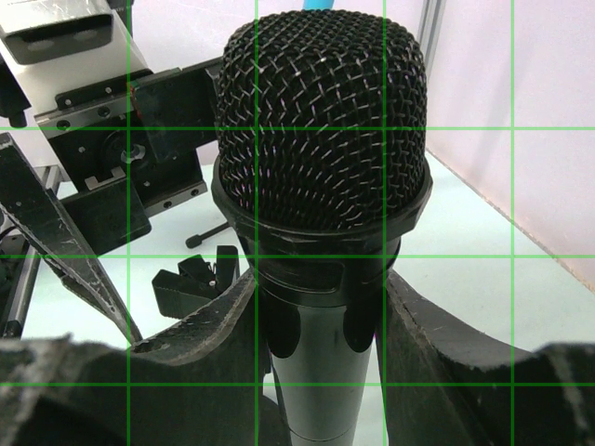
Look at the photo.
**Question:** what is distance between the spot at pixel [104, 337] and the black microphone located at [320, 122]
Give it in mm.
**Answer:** 465 mm

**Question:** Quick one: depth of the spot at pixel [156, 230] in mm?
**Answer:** 610 mm

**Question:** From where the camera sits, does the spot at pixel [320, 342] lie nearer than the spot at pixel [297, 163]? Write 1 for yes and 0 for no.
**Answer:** 0

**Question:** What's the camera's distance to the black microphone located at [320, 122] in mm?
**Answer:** 74 mm

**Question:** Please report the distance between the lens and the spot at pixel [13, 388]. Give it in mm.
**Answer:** 33 mm

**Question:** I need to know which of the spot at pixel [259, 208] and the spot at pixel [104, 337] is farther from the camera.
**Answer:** the spot at pixel [104, 337]

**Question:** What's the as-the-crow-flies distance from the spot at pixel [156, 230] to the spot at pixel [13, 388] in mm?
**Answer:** 606 mm

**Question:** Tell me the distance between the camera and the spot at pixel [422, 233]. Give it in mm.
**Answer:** 619 mm

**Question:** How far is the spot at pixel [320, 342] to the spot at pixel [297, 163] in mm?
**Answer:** 59 mm

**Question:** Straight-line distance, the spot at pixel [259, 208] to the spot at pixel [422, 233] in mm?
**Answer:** 570 mm

